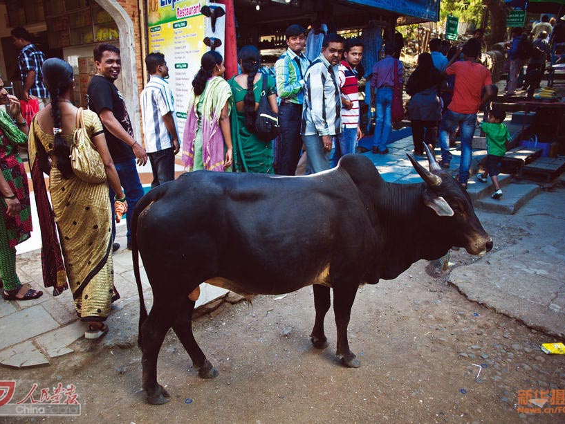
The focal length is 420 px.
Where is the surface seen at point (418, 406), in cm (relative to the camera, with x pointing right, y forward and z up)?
(85, 265, -121)

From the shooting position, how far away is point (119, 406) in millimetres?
2590

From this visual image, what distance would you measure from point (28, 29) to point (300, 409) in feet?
43.9

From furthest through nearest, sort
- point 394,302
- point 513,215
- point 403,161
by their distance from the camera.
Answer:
point 403,161 > point 513,215 > point 394,302

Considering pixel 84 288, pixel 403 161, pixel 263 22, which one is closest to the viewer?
pixel 84 288

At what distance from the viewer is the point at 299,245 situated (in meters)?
2.57

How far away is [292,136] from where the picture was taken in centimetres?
549

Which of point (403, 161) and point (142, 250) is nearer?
point (142, 250)

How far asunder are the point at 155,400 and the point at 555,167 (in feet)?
25.1

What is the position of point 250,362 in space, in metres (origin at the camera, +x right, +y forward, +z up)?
(-0.23, 3.05, -1.09)

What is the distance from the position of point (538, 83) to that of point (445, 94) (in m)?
6.99

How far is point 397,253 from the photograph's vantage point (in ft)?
9.81

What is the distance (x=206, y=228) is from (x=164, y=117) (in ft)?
8.55

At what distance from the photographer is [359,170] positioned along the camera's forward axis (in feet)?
9.26

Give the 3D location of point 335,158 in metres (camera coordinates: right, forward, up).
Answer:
(0.77, 6.16, 0.79)

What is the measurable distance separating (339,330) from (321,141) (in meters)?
2.65

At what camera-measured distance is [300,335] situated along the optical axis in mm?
3381

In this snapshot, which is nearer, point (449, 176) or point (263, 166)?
point (449, 176)

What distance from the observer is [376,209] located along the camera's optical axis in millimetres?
2848

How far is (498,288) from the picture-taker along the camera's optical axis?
4009 millimetres

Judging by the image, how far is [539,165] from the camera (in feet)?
25.1

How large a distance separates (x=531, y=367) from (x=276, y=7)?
9.99 metres
